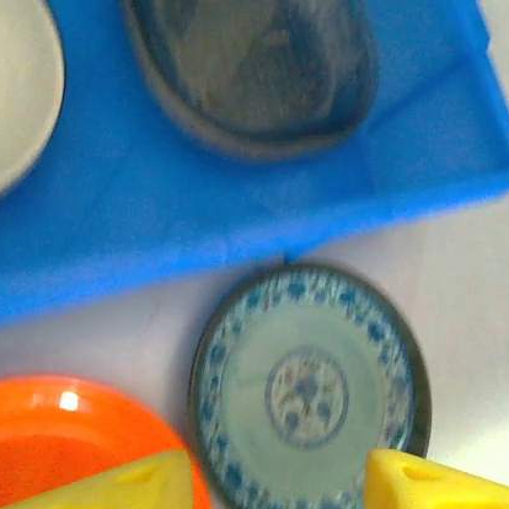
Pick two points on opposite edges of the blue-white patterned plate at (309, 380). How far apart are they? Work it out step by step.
Actual size ≈ 14.4 cm
Edge pixels: (231, 505), (382, 298)
Size in pixels = √((382 − 231)² + (505 − 298)²) = 256 px
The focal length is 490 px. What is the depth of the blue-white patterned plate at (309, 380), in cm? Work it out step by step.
Distance = focal length × actual size / size in pixels = 490 × 14.4 / 256 = 27.6 cm
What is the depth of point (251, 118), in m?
0.263
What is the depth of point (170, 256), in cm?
14.5
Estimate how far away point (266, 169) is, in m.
0.280
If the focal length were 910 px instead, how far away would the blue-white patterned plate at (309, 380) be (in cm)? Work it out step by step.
Distance = focal length × actual size / size in pixels = 910 × 14.4 / 256 = 51.2 cm
